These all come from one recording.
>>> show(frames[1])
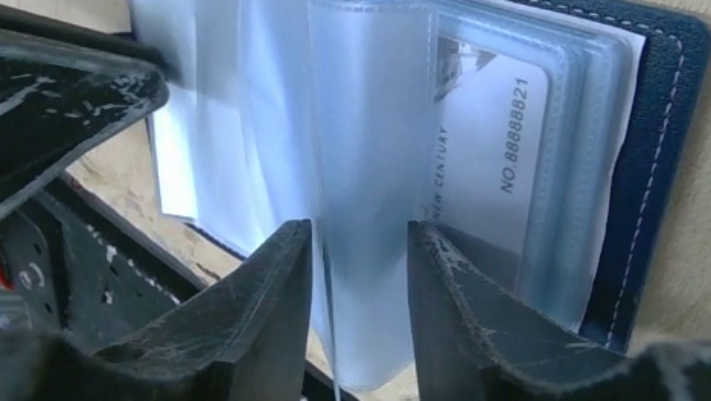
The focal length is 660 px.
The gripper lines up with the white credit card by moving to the right.
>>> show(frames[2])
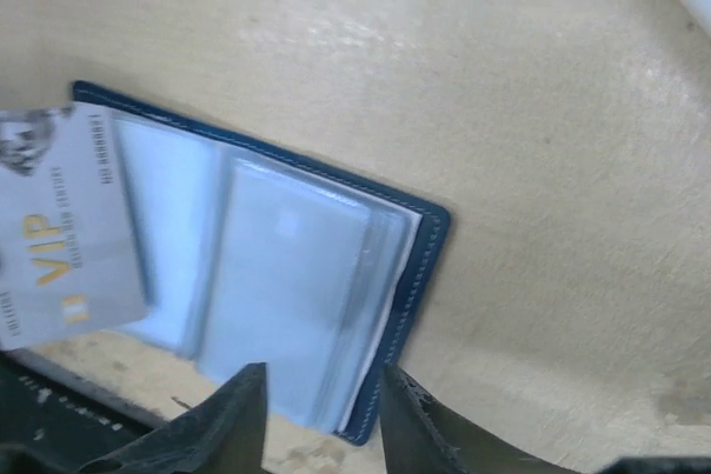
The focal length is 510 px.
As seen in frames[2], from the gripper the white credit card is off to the left.
